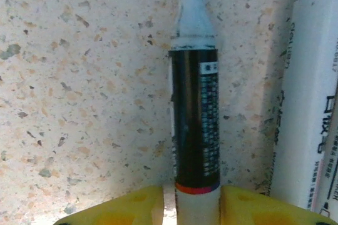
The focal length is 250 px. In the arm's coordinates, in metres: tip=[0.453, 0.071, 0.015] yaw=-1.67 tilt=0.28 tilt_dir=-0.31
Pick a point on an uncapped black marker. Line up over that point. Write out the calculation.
Uncapped black marker: at (190, 123)
Where the gripper would land: (191, 197)
Gap right in the picture: about -0.001 m
Gap up in the picture: about 0.033 m
Picture right, in the arm's axes = (cos(yaw), sin(yaw)) = (cos(-1.67), sin(-1.67)) = (-0.099, -0.995)
Picture up, in the arm's axes = (-sin(yaw), cos(yaw)) = (0.995, -0.099)
Move = gap right * picture right + gap up * picture up = -0.001 * (-0.099, -0.995) + 0.033 * (0.995, -0.099) = (0.033, -0.002) m
New position = tip + move = (0.453, 0.071) + (0.033, -0.002) = (0.486, 0.069) m
Length of the move = sqrt(0.033^2 + (-0.002)^2) = 0.033 m
Lined up already (within 0.02 m)? 0.033 >= 0.02, so no
